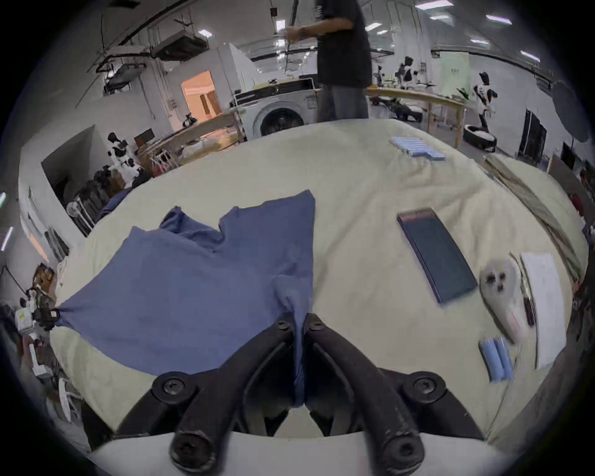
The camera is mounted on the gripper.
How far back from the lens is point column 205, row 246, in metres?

~0.277 m

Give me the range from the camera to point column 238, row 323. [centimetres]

~15.8 cm

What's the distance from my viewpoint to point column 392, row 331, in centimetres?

~16.2 cm

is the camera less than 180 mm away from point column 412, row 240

no

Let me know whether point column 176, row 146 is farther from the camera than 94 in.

no

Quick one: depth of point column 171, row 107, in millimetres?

~3669 mm

